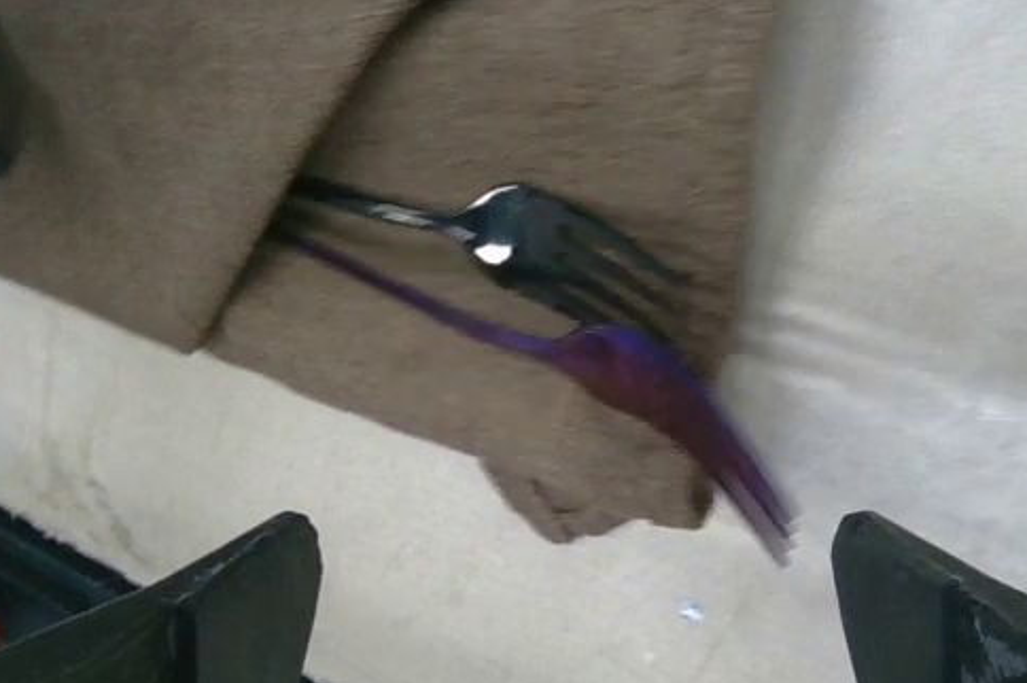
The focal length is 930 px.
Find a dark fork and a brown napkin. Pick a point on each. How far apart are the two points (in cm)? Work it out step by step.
Dark fork: at (552, 253), depth ≈ 18.1 cm
Brown napkin: at (433, 56), depth ≈ 17.6 cm
Difference across the image ≈ 4.3 cm
Depth difference = 18.1 - 17.6 = 0.5 cm
Distance = sqrt(difference across the image^2 + depth difference^2) = sqrt(4.3^2 + 0.5^2) = 4.3 cm
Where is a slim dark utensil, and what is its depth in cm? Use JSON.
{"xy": [627, 370], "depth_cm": 18.6}
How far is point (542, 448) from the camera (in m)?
0.202
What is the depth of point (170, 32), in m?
0.195
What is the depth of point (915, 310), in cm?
17.9
